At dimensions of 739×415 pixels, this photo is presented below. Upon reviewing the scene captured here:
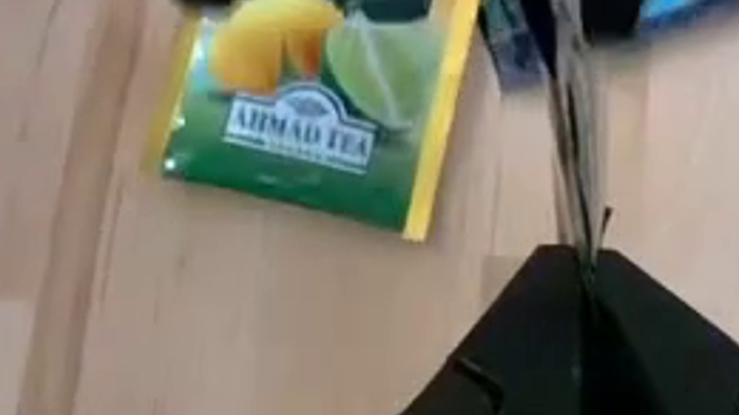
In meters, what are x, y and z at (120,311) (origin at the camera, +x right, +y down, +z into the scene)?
(-0.052, 0.022, 0.208)

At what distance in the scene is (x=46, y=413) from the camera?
0.674 feet

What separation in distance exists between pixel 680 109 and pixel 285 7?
0.098 meters

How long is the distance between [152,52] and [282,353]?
74 millimetres

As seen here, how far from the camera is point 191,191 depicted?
0.212 meters

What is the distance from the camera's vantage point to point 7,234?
0.688 ft

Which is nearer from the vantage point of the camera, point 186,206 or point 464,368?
point 464,368

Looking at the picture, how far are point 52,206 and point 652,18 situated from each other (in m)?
0.144

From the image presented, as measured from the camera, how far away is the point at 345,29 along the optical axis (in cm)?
21.4

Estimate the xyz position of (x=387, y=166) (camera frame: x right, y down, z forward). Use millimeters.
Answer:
(5, -10, 212)

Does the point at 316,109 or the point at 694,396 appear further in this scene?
the point at 316,109

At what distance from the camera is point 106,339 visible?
8.18 inches

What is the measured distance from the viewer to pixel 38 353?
0.207 meters

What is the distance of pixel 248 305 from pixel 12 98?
6.9 cm

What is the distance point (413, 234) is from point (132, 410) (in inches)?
2.74

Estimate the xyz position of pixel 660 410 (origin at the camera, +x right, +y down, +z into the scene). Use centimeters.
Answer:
(2.3, 1.6, 7.0)

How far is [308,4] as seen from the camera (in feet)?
0.703

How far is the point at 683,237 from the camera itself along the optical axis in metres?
0.215

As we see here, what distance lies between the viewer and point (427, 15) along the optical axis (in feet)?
0.708
